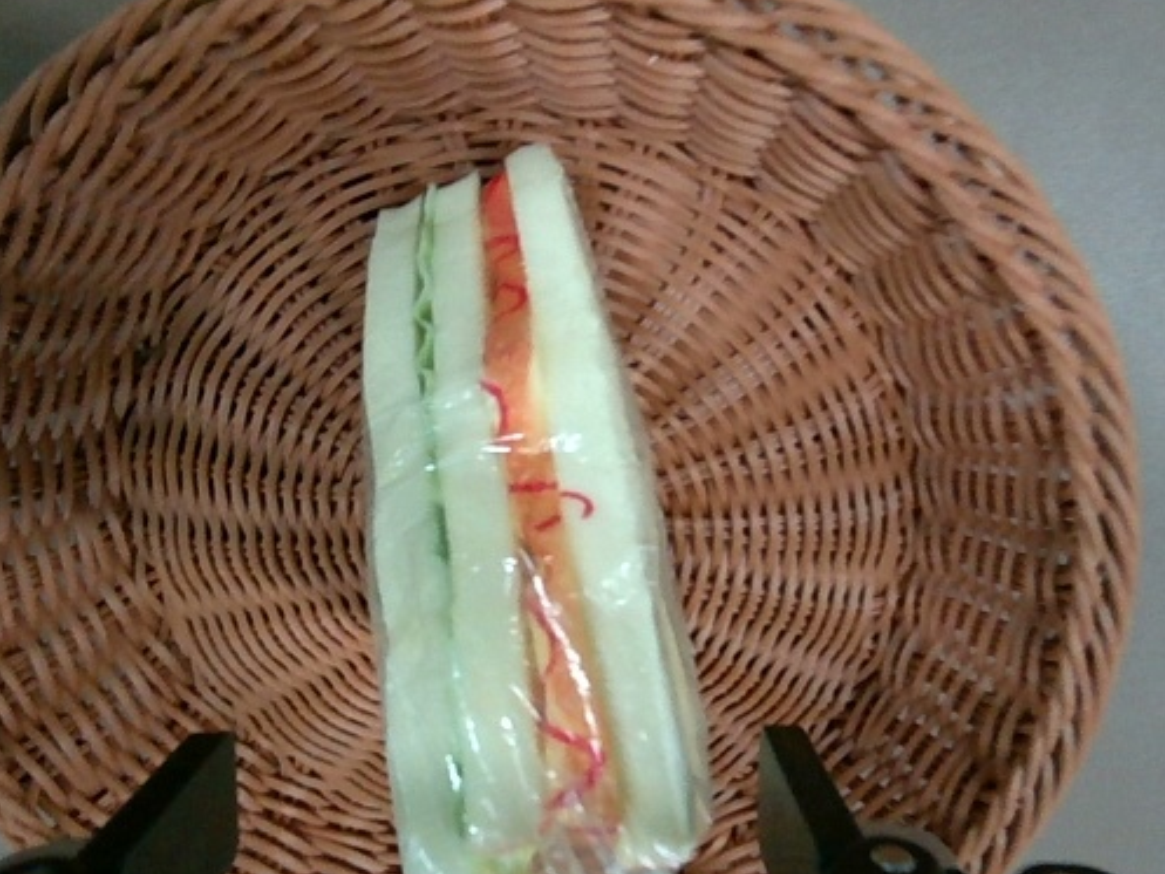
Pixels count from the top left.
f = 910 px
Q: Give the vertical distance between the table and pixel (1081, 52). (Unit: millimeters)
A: Approx. 0 millimetres.
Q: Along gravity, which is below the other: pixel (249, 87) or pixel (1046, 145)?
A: Pixel (1046, 145).
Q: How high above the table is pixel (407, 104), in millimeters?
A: Approx. 22 millimetres.
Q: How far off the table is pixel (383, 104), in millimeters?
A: Approx. 23 millimetres.
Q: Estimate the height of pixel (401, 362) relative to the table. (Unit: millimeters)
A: Approx. 68 millimetres.
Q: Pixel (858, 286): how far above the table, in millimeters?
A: Approx. 15 millimetres.
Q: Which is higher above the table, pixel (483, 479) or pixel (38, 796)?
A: Pixel (483, 479).
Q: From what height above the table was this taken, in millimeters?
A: Approx. 247 millimetres.
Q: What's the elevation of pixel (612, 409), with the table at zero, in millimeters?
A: Approx. 83 millimetres.
